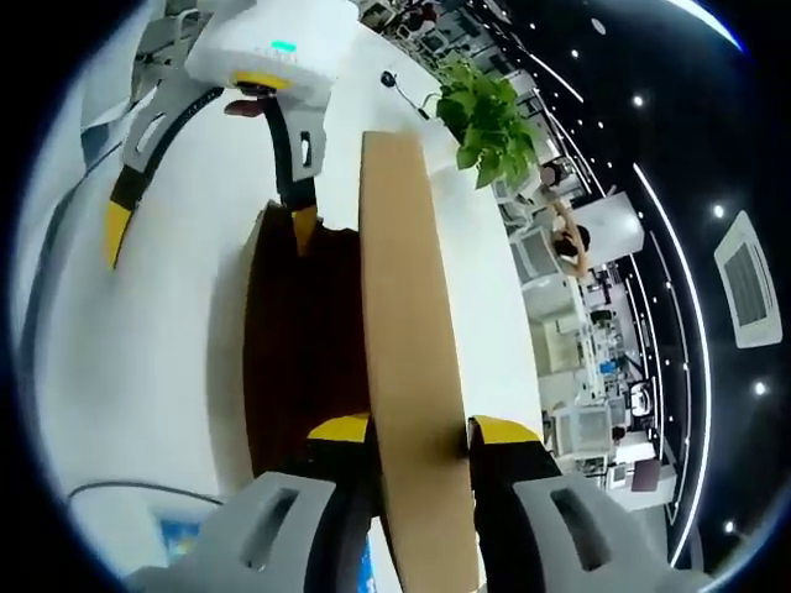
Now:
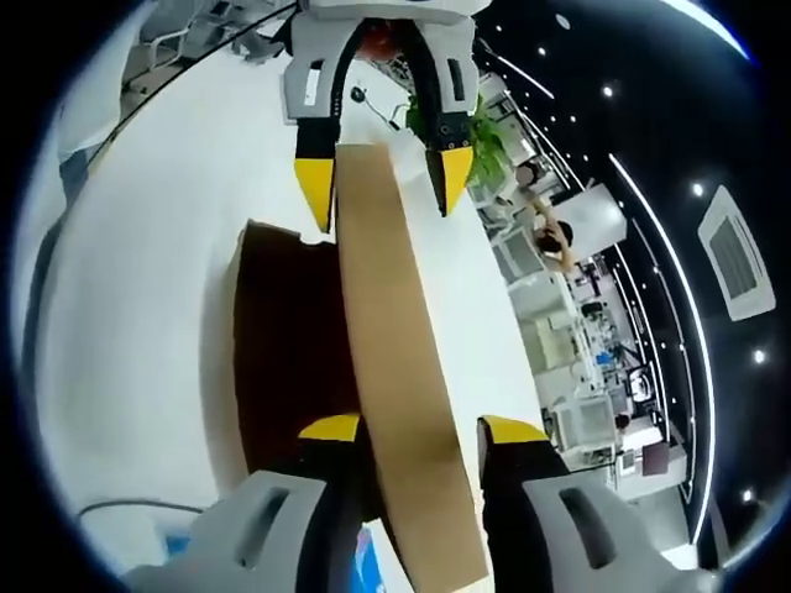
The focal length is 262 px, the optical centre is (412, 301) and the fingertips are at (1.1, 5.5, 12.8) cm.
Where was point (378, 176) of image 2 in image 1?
[408, 165]
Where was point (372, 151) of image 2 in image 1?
[402, 139]
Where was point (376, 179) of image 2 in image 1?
[406, 169]
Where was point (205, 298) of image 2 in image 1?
[217, 279]
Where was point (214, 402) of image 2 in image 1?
[219, 387]
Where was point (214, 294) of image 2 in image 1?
[227, 275]
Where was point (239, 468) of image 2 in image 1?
[241, 457]
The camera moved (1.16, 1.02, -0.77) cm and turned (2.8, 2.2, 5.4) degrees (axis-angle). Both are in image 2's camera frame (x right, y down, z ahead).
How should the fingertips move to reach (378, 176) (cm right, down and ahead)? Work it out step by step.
Match in image 1: (408, 165)
Lens distortion: too large to triangulate
Estimated depth ≈ 15.6 cm
Right of the camera ≈ -2.2 cm
Down from the camera ≈ -8.2 cm
From the fingertips = (right, down, depth) − fingertips = (-2.2, -8.2, 15.6) − (1.1, 5.5, 12.8) = (-3.3, -13.7, 2.8) cm
If I closed now, would that point be between the fingertips? no
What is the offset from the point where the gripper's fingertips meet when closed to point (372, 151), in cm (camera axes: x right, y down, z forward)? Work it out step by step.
Match in image 1: (402, 139)
Lens distortion: too large to triangulate
Estimated depth ≈ 16.7 cm
Right of the camera ≈ -2.9 cm
Down from the camera ≈ -11.0 cm
From the fingertips = (right, down, depth) − fingertips = (-2.9, -11.0, 16.7) − (1.1, 5.5, 12.8) = (-4.0, -16.5, 3.9) cm
If I closed now, would that point be between the fingertips? no
